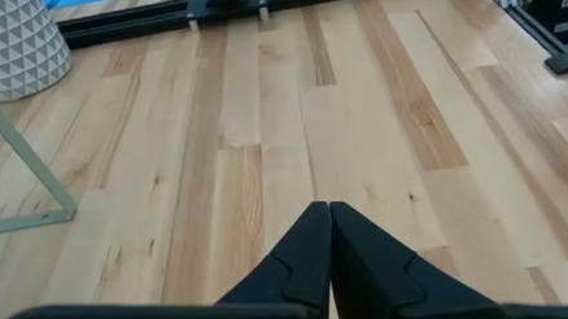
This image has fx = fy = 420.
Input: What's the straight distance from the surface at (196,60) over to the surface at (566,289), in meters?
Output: Somewhere around 0.479 m.
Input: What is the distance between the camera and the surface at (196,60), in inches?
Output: 22.4 in.
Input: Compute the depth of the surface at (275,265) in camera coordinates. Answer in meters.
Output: 0.071 m, roughly.
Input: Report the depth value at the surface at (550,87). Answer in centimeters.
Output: Maybe 40.8 cm.
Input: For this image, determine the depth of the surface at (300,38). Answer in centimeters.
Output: Looks like 56.6 cm.
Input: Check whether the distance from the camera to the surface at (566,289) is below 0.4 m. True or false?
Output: true
